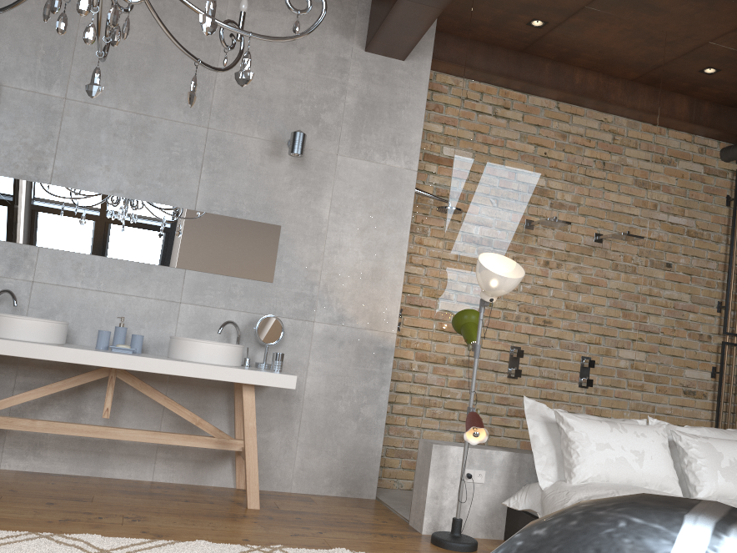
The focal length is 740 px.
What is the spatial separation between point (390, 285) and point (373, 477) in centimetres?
128

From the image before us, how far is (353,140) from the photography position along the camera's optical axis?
4.99 m

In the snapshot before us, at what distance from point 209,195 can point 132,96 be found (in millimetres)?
773

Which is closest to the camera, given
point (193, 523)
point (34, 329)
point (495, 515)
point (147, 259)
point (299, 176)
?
point (193, 523)

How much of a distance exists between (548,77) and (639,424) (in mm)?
2202

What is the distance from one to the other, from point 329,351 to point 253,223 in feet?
3.20

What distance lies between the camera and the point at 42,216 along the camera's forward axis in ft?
14.4

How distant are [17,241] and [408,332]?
2.71m

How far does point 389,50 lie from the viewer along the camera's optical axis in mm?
5015

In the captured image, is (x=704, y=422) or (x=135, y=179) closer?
(x=135, y=179)

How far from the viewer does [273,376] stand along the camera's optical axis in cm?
417

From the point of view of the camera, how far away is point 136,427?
14.7 feet

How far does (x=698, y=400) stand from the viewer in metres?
4.93

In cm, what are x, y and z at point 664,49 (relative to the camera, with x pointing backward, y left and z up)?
(-502, -198, 152)

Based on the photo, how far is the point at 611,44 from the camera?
4.89 meters

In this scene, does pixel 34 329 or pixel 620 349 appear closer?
pixel 34 329

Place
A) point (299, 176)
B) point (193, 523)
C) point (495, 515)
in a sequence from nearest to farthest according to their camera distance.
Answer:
point (193, 523), point (495, 515), point (299, 176)

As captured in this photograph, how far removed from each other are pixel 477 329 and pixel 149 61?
8.62 ft

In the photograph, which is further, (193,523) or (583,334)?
(583,334)

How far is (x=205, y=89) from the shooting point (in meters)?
4.72

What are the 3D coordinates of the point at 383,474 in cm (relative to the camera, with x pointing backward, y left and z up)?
(-536, -11, -143)

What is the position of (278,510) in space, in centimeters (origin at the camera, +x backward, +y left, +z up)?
(-419, 51, -133)

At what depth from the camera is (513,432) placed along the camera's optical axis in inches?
178
